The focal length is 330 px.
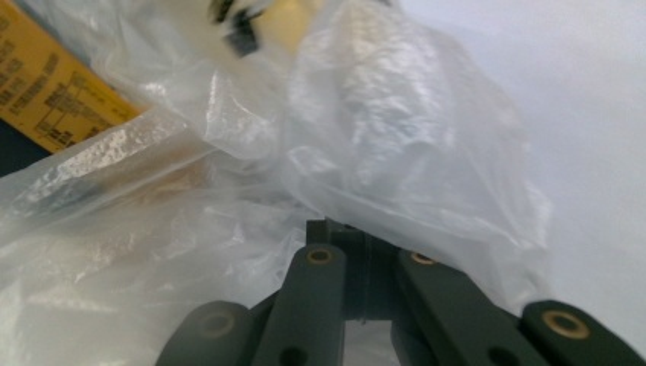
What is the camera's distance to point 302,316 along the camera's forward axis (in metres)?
0.055

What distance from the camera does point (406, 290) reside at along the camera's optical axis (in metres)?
0.068

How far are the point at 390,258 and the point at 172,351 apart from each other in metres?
0.051

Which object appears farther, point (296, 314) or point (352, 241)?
point (352, 241)

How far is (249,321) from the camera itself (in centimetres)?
5.6

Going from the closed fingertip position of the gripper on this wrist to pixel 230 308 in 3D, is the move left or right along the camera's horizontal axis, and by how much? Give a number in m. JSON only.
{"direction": "left", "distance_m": 0.025}

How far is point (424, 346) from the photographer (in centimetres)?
6.1

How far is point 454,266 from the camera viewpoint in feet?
0.241

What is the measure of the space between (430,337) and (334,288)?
0.019 meters

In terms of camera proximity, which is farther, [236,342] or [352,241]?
[352,241]

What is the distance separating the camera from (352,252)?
0.275 ft

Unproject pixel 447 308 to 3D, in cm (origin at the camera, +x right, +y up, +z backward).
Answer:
(2.2, -2.2, -5.7)

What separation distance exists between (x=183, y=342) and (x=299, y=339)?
18mm

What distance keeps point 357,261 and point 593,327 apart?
46 millimetres

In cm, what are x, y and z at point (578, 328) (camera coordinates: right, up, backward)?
(4.2, -2.4, -5.4)

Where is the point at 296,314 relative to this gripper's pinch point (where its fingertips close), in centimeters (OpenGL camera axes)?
(-1.3, -1.6, 5.7)

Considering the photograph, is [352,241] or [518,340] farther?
[352,241]

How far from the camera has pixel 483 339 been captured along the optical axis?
0.164 feet

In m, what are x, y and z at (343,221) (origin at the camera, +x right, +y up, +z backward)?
(0.006, -0.011, -0.090)

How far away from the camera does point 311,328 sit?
53mm

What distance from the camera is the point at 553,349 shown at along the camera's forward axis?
0.051 meters

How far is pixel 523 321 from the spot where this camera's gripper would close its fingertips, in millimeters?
64

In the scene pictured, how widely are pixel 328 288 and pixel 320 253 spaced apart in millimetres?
13

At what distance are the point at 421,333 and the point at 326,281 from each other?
0.021 m
